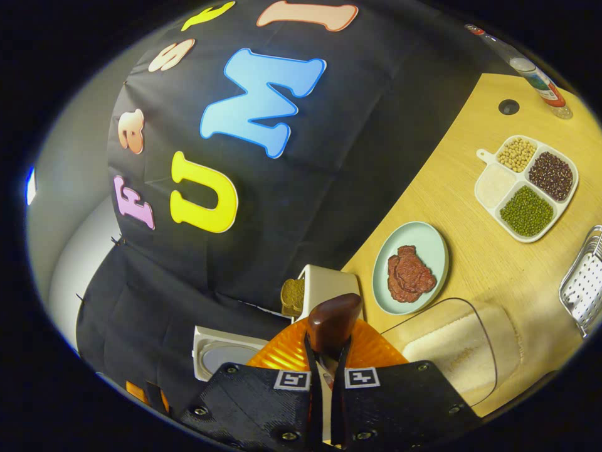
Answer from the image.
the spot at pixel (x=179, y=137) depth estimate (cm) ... 55.7
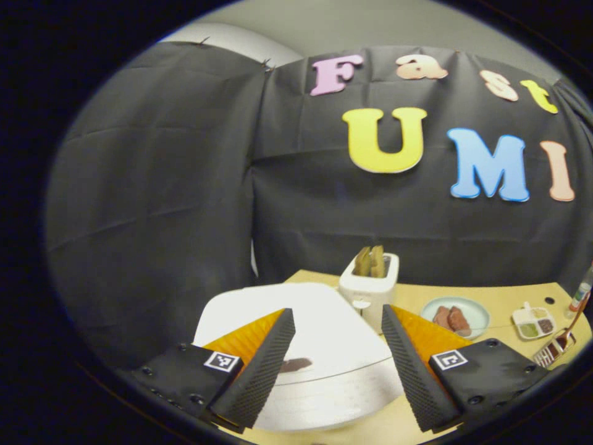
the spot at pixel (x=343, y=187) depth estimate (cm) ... 81.5
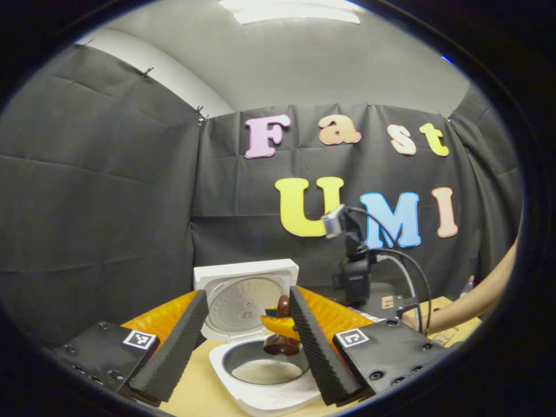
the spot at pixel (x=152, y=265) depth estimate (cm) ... 68.2
